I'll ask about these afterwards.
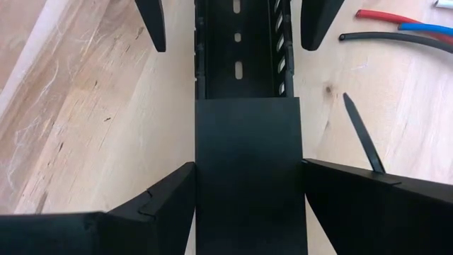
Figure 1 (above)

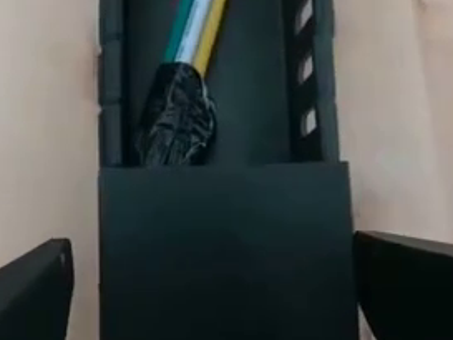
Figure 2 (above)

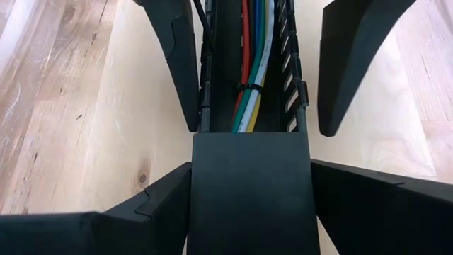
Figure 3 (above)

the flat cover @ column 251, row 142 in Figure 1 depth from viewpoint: 105 mm
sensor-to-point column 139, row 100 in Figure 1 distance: 159 mm
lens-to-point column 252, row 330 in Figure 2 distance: 95 mm
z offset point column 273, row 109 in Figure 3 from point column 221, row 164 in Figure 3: 46 mm
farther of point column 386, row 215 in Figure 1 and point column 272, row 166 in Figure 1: point column 272, row 166 in Figure 1
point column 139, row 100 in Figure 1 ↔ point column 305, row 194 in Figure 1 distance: 121 mm
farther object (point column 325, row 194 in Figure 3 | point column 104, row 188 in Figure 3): point column 104, row 188 in Figure 3
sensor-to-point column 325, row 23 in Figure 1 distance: 108 mm
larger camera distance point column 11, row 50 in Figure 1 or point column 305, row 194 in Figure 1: point column 11, row 50 in Figure 1
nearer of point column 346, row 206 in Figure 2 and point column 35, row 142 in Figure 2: point column 346, row 206 in Figure 2
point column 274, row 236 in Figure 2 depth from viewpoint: 97 mm
